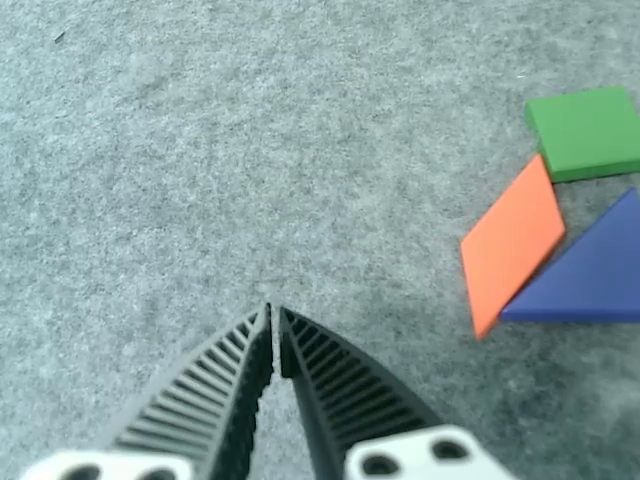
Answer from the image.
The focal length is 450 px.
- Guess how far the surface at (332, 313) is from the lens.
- 18.1 centimetres, roughly.
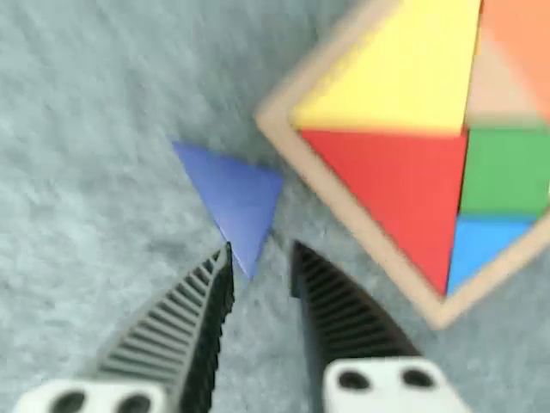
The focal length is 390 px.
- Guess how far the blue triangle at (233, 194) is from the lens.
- 16.4 centimetres, roughly.
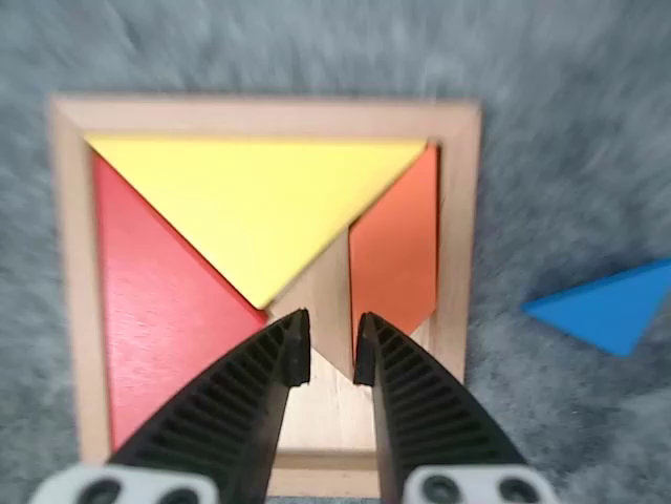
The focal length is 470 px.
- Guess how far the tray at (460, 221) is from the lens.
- 13.8 centimetres, roughly.
